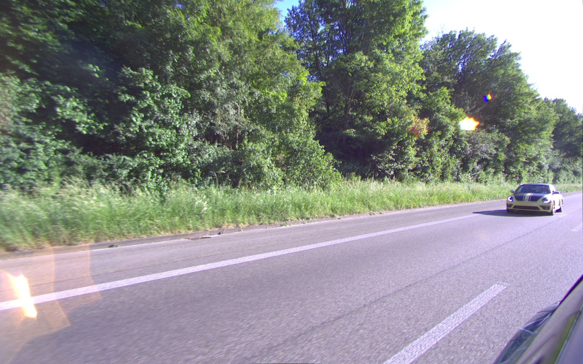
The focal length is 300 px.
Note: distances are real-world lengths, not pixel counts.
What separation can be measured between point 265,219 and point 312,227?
1.64m

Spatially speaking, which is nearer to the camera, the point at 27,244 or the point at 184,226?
the point at 27,244

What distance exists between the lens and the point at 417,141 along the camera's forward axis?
970 inches

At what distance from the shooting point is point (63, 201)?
23.0 feet

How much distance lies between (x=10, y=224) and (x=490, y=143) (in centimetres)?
3857

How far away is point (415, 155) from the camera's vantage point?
23618mm

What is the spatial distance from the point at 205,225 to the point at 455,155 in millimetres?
26930

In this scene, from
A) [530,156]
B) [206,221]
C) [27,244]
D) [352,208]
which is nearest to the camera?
[27,244]

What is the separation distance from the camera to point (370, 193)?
14.2 m

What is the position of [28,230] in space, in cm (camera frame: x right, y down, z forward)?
(-535, 104, 622)

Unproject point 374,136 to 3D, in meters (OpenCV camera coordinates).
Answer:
(6.76, -3.16, 23.52)

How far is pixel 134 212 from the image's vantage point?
7.72 metres

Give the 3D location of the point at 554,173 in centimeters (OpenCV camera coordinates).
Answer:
(4886, -99, 5526)

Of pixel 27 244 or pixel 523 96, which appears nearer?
pixel 27 244

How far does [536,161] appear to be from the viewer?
148 feet

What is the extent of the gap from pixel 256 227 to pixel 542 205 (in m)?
13.6

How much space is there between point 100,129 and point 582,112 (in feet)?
294

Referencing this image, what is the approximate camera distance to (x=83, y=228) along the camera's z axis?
22.4 ft

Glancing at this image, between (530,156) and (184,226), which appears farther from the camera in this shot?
(530,156)

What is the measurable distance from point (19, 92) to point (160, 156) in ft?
14.1

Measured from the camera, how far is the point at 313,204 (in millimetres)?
11844

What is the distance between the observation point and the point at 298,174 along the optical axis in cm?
1576

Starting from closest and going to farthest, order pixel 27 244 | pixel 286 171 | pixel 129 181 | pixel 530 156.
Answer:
pixel 27 244 < pixel 129 181 < pixel 286 171 < pixel 530 156
